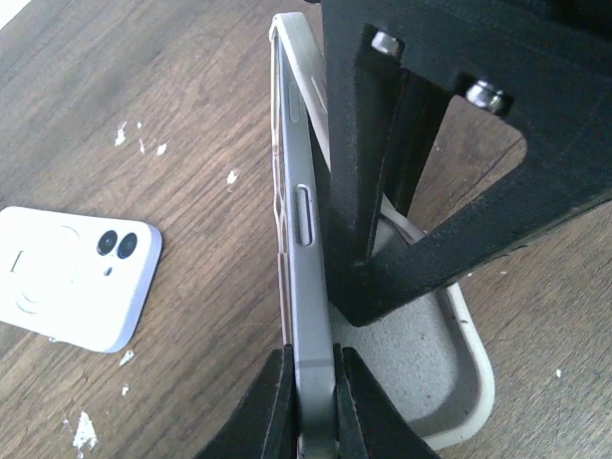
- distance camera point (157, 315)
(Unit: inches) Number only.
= 8.6
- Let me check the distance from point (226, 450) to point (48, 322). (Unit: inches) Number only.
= 8.9
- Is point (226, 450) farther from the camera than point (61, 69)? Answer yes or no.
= no
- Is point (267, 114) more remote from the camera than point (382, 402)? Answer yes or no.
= yes
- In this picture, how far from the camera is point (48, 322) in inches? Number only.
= 9.0
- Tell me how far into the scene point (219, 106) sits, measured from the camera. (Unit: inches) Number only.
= 10.4
